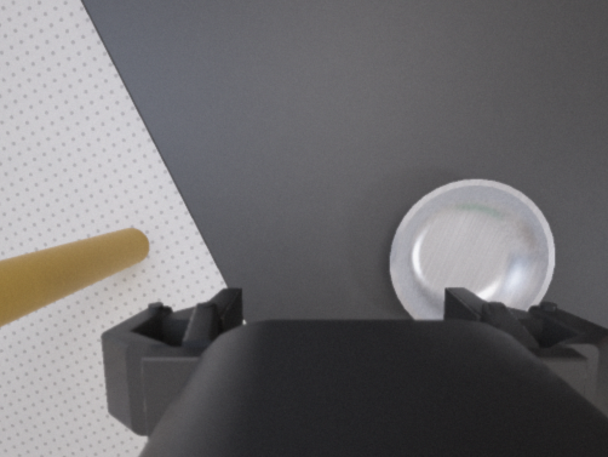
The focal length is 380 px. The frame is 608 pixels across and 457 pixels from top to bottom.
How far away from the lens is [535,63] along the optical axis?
199 mm

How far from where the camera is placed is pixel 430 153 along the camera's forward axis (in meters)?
0.207

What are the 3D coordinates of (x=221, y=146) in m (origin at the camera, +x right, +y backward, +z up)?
(-0.046, -0.210, 0.046)

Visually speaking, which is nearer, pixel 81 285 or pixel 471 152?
pixel 471 152

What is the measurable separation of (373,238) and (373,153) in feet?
0.155

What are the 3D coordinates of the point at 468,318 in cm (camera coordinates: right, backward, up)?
(5.1, -11.8, -2.8)

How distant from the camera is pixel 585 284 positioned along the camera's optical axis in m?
0.213

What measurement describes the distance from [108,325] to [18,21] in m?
0.744

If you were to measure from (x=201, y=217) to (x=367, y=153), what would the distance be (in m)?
0.100

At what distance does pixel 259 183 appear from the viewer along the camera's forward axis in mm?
212

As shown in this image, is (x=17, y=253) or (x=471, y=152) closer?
(x=471, y=152)

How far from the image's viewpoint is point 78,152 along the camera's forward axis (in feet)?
2.961

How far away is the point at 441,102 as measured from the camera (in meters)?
0.203

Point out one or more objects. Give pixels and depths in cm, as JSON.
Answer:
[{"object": "bowl", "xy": [471, 247], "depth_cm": 20.9}]

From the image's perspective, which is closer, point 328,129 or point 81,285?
point 328,129

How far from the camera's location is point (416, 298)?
0.676ft

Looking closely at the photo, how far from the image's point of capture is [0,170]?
36.00 inches
